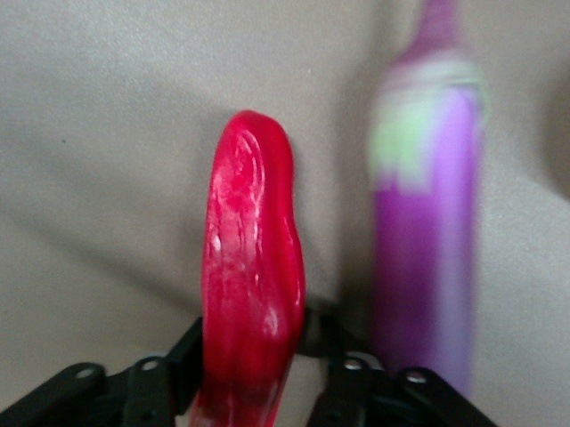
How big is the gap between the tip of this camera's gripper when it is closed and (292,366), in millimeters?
17

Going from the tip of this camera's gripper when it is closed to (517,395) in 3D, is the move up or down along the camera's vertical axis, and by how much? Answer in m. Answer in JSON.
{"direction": "down", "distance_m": 0.021}

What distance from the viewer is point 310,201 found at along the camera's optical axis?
14.2 cm

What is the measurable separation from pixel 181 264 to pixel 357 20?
0.120 m

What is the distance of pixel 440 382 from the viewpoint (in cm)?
10.5

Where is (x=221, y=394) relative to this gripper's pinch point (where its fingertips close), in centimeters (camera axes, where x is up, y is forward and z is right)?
(0.2, -4.7, -1.2)

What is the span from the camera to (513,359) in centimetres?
15.7

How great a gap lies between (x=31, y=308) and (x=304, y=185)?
0.129 m

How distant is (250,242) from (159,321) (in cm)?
6.8

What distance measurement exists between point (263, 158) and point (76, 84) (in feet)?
0.275

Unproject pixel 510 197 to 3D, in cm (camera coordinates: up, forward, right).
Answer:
(0.9, 14.5, 9.4)

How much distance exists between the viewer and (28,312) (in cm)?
14.8

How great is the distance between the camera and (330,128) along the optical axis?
0.451ft

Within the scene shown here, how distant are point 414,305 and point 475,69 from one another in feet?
0.314

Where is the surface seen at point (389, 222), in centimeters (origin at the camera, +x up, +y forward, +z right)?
(-0.2, 13.4, 4.0)

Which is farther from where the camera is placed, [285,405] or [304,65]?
[285,405]

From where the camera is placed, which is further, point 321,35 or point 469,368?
point 469,368

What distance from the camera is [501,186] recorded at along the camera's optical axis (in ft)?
0.471

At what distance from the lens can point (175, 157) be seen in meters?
0.139

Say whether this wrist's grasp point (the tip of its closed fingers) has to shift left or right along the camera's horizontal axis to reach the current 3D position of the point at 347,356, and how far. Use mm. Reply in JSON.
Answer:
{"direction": "right", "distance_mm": 32}

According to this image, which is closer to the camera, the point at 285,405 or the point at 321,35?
the point at 321,35

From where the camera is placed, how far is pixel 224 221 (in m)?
0.114

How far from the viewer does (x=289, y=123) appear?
0.450 ft

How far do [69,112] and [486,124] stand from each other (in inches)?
6.58

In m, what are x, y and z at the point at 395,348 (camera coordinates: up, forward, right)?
(-0.052, 0.135, 0.043)
